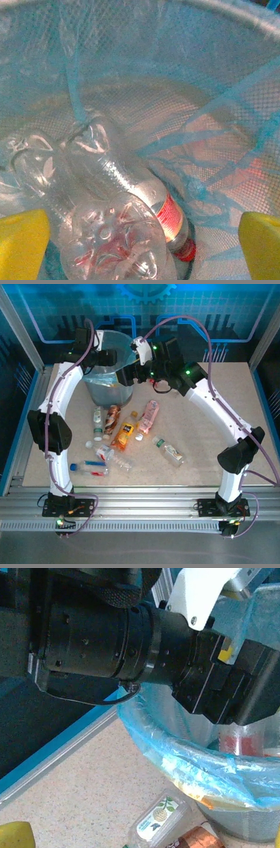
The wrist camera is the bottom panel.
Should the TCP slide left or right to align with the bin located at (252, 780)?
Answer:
The lateral correction needed for the bin located at (252, 780) is to the right.
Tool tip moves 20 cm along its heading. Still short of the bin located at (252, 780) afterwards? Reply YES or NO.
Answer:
NO
